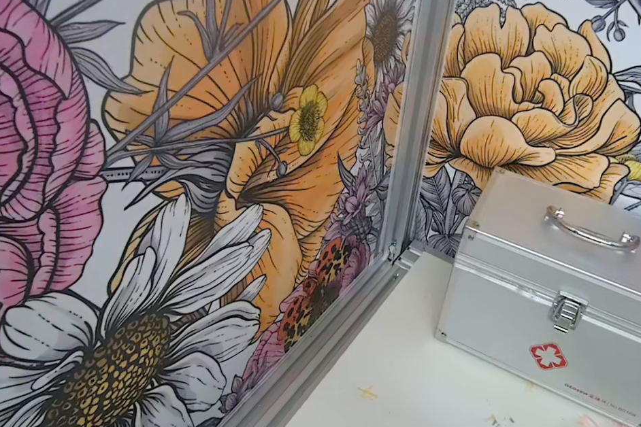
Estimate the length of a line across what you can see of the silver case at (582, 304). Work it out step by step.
True size ≈ 21.4 cm
Endpoints: (545, 387), (625, 211)
Apparent size = sqrt((625 - 545)^2 + (387 - 211)^2) = 193 px
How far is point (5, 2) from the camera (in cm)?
19.8
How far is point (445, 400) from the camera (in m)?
0.500
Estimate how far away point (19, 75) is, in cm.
21.3
